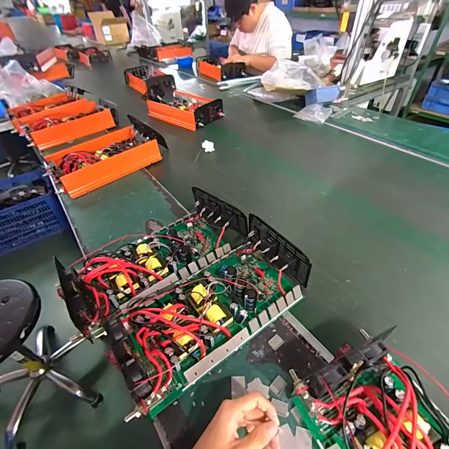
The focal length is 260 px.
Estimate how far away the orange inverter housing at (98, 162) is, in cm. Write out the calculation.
Opposite edges: (56, 181), (156, 131)
Physical size: about 41.4 cm
Size in the image = sqrt((156 - 56)^2 + (181 - 131)^2) = 112 px
Depth = focal length * physical size / size in the image = 260 * 41.4 / 112 = 96.1 cm
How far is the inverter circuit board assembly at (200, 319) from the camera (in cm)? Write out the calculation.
Opposite edges: (126, 417), (311, 269)
Physical size: about 45.4 cm
Size in the image = sqrt((311 - 126)^2 + (417 - 269)^2) = 237 px
Depth = focal length * physical size / size in the image = 260 * 45.4 / 237 = 49.8 cm
